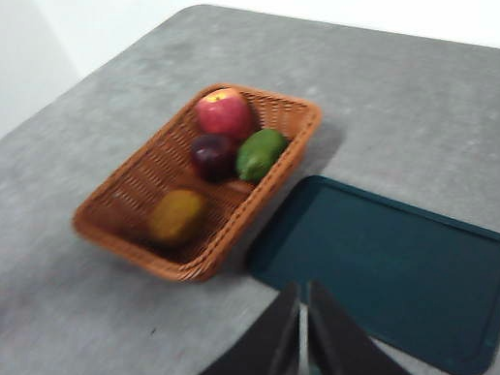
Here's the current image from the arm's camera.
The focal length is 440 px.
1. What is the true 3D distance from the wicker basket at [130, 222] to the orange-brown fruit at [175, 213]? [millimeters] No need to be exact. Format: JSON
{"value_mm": 95}
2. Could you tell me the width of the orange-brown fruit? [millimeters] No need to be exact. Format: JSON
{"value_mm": 57}
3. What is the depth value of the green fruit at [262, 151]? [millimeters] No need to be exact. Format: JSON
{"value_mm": 526}
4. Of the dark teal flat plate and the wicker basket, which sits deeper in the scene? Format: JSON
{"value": "wicker basket"}
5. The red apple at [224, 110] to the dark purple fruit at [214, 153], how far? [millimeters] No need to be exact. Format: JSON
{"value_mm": 65}
